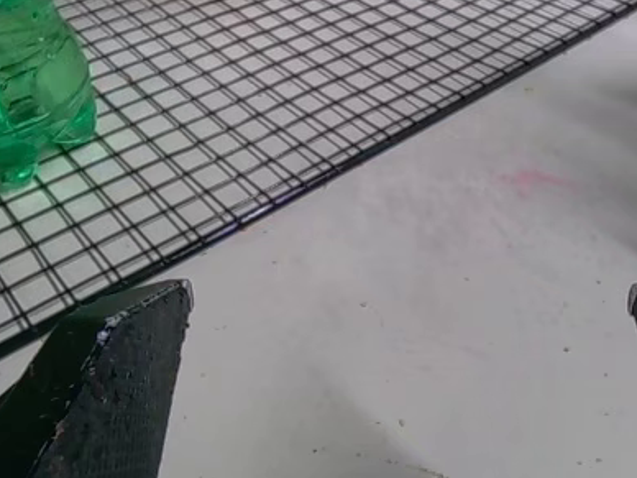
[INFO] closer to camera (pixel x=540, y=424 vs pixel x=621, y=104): Pixel x=540, y=424
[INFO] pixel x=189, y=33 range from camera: 28.0 centimeters
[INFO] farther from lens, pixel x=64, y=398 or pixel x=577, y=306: Pixel x=577, y=306
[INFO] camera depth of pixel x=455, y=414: 14.9 centimeters
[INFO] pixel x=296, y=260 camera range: 18.6 centimeters
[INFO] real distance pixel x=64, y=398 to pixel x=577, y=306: 14.1 centimeters
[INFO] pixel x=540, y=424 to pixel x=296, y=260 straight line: 7.9 centimeters
